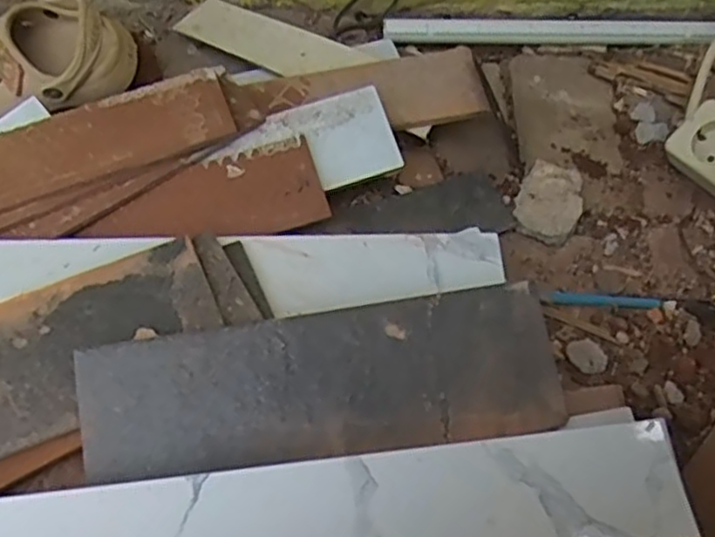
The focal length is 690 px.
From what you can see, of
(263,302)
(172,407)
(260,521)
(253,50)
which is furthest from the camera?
(253,50)

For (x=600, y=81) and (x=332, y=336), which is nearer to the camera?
(x=332, y=336)

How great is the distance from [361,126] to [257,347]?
0.210 meters

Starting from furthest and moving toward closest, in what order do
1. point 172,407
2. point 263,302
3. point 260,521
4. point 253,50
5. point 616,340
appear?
point 253,50, point 616,340, point 263,302, point 172,407, point 260,521

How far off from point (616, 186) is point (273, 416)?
0.366 m

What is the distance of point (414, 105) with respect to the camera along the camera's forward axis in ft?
1.914

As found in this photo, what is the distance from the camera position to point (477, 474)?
36.2 centimetres

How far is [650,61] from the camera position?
65.8 centimetres

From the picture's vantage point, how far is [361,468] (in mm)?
361

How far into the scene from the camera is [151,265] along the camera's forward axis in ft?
1.499

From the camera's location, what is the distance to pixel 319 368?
43.0 centimetres

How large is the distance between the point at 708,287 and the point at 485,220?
18.2cm

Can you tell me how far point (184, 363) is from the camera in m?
0.416

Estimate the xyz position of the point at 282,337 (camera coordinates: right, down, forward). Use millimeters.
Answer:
(-47, 43, 431)

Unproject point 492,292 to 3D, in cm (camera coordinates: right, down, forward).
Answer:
(9.0, 1.6, 46.0)

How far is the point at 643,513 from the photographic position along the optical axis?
13.97 inches

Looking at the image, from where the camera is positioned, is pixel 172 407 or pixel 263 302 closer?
pixel 172 407

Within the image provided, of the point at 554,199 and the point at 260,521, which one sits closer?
the point at 260,521

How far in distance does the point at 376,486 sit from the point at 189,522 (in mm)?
95

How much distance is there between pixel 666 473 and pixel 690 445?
0.131 meters

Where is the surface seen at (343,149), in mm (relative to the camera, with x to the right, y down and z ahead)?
(-11, -93, 539)

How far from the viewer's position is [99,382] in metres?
0.405

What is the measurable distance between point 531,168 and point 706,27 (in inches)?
9.76
